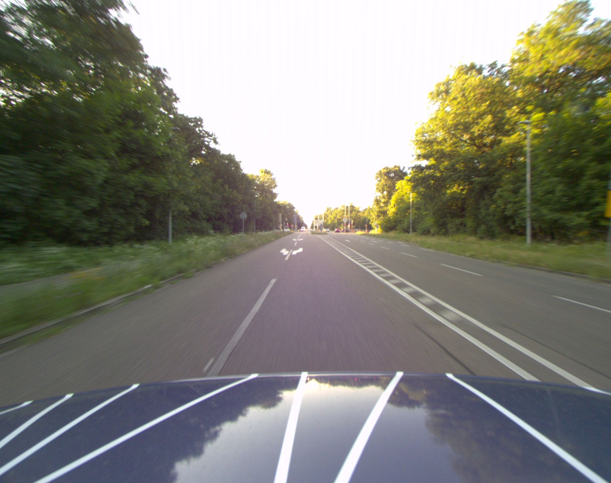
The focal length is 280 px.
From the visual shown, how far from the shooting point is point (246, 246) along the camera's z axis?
21.5m

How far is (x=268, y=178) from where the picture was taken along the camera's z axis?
7650cm

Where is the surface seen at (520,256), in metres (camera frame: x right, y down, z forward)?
(9.80, 0.65, 12.83)

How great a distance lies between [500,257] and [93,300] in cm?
1638

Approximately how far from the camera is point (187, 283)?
918cm

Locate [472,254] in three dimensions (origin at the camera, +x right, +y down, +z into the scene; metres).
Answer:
(9.79, 0.71, 16.56)

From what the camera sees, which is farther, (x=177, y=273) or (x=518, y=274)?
(x=518, y=274)

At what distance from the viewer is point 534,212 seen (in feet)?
59.7

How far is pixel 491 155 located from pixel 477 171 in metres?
2.08

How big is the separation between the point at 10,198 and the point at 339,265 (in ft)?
40.3

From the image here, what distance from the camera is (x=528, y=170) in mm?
20191

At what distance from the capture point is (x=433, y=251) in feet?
68.2

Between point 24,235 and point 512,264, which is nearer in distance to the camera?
point 24,235

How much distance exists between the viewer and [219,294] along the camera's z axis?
7.50m

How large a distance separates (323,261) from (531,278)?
7953 millimetres

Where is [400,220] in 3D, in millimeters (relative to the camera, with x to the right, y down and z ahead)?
(25396, -5619, 74645)

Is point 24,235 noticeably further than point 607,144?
No

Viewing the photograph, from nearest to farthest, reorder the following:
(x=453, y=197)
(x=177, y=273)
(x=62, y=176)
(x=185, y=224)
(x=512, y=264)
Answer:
(x=177, y=273)
(x=62, y=176)
(x=512, y=264)
(x=185, y=224)
(x=453, y=197)

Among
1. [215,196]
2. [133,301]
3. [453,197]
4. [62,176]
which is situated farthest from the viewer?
[453,197]

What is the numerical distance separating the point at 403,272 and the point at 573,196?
14.5m

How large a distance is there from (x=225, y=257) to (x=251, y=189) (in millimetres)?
36078

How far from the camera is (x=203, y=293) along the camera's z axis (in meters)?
7.66

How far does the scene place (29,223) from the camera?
409 inches
